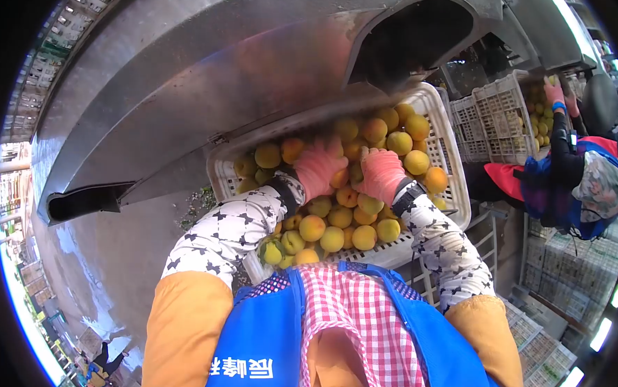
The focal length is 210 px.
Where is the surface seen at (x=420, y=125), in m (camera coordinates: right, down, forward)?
(0.257, -0.159, 0.430)

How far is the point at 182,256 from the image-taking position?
0.697 ft

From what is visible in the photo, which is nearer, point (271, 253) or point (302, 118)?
point (302, 118)

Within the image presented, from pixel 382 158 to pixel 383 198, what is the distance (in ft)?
0.261

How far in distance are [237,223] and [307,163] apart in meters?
0.185

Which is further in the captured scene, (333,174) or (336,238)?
(336,238)

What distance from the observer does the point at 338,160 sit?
17.21 inches

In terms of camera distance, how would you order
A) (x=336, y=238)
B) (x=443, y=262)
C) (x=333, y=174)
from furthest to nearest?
(x=336, y=238), (x=333, y=174), (x=443, y=262)

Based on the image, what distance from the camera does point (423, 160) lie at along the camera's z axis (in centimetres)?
45.1

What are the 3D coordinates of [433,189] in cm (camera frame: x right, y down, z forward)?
(30.4, -1.2, 46.0)

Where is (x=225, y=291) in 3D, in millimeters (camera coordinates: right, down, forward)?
(-98, 113, 217)

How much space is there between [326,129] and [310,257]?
0.993 feet

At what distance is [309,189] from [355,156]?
0.149 m

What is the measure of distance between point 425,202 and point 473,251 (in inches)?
4.88

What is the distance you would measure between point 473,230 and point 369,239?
1399mm

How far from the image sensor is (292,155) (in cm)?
44.1

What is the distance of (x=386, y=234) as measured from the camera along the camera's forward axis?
1.563 ft

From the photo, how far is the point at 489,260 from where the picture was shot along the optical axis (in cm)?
129.9

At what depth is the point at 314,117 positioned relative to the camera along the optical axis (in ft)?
1.323

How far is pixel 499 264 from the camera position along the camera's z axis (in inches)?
52.22

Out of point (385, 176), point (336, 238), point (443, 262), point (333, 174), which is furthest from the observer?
point (336, 238)

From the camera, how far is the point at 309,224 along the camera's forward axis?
0.472 m

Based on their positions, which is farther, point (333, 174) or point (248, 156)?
point (248, 156)
